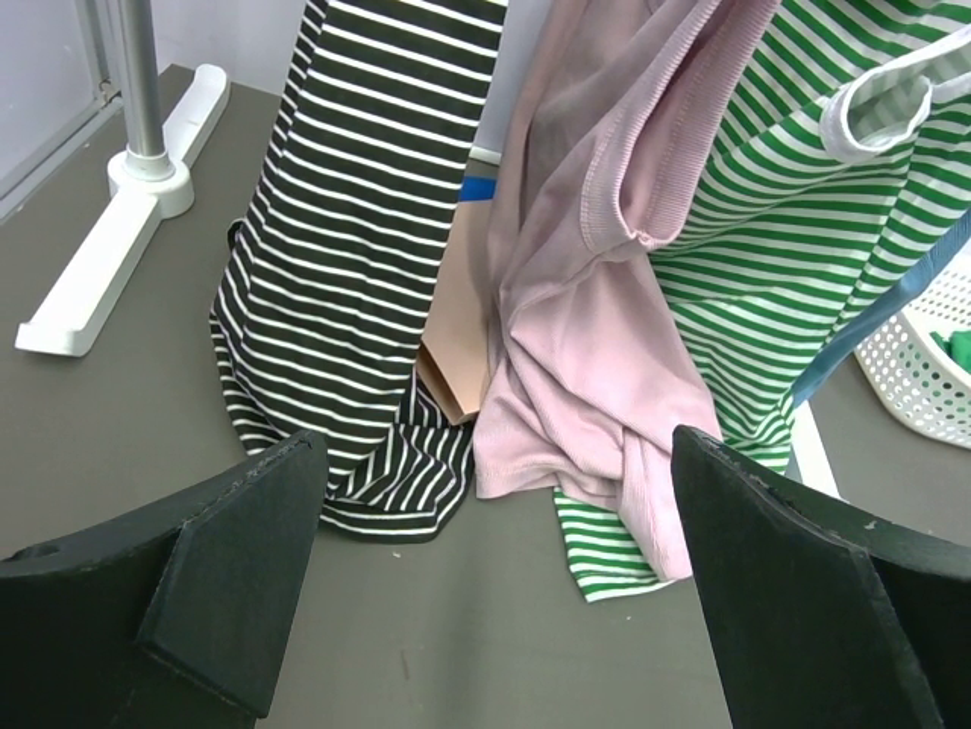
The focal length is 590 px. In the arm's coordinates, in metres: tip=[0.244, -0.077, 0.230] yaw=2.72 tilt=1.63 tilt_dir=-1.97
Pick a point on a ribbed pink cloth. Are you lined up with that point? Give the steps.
Ribbed pink cloth: pixel (628, 87)
Where the gripper would land, going straight down: (372, 680)
Offset right in the image ≈ 0.055 m
Offset up in the image ≈ 0.201 m
Image right, in the arm's axes = (cos(yaw), sin(yaw)) = (cos(2.72), sin(2.72)) = (-0.912, 0.409)
Image up, in the arm's axes = (-sin(yaw), cos(yaw)) = (-0.409, -0.912)
Move = offset right × image right + offset up × image up = 0.055 × (-0.912, 0.409) + 0.201 × (-0.409, -0.912) = (-0.132, -0.161) m
Goal = tip + move = (0.244, -0.077) + (-0.132, -0.161) = (0.112, -0.238) m
Distance to move = √((-0.132)² + (-0.161)²) = 0.208 m
Lined up (within 0.02 m)? 0.208 ≥ 0.02, so no
